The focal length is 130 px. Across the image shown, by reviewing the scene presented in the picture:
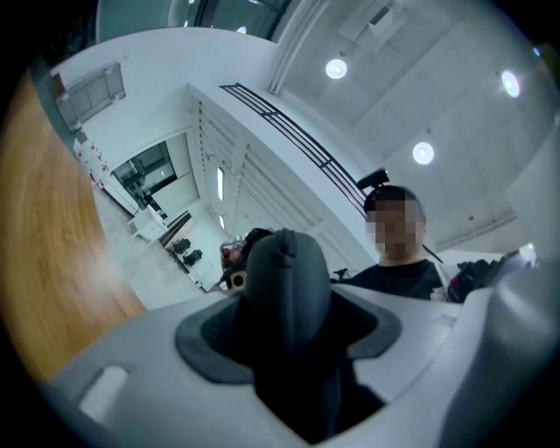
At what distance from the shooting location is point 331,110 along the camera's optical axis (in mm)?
2584

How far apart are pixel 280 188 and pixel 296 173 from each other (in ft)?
1.910

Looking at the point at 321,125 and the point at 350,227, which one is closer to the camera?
the point at 350,227

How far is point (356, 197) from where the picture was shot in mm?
2072

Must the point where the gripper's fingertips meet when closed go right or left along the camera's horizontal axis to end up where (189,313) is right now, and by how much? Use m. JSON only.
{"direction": "left", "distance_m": 0.062}

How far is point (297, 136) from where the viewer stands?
81.40 inches

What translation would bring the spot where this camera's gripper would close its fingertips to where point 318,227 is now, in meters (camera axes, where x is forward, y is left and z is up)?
(1.943, -0.510, -0.025)

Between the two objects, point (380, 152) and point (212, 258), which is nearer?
point (380, 152)

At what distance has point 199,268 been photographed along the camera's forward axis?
395.4 centimetres

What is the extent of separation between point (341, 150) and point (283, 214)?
2141 mm

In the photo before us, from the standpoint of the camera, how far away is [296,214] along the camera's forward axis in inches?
90.12

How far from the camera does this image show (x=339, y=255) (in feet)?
7.116

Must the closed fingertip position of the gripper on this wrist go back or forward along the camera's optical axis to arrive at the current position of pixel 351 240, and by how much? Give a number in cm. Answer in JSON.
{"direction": "forward", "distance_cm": 164.0}

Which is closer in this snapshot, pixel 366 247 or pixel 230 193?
pixel 366 247

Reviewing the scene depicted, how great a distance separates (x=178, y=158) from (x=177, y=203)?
1.708m

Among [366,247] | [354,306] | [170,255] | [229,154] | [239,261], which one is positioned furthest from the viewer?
[170,255]

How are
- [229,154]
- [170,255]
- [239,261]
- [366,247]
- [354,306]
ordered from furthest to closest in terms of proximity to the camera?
[170,255] → [229,154] → [366,247] → [239,261] → [354,306]

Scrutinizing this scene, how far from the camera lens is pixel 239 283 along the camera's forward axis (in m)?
0.191

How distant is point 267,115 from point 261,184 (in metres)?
1.268

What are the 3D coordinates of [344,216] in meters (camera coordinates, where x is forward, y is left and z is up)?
(1.689, -0.779, 0.074)

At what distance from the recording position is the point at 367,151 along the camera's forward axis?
273.4 cm

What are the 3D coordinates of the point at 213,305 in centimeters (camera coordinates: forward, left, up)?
(6.8, 4.5, -5.2)

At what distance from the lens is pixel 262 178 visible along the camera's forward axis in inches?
87.87

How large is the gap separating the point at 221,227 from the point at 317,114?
4903 mm

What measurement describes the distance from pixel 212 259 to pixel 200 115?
4319mm

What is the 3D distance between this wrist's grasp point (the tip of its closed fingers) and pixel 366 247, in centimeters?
192.7

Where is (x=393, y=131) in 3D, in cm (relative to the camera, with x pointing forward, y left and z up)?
(213.5, -241.7, 204.8)
